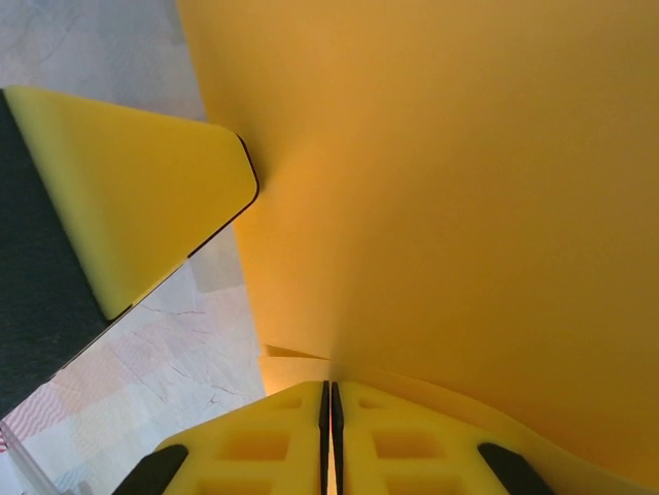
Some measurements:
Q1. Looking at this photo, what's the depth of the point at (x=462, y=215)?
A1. Around 64 mm

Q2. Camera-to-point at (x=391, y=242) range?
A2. Around 73 mm

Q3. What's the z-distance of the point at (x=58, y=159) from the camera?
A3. Around 57 mm

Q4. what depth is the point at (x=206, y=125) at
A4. Around 77 mm

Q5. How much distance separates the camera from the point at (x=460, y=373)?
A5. Around 71 mm

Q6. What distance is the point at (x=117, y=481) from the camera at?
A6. Around 241 mm

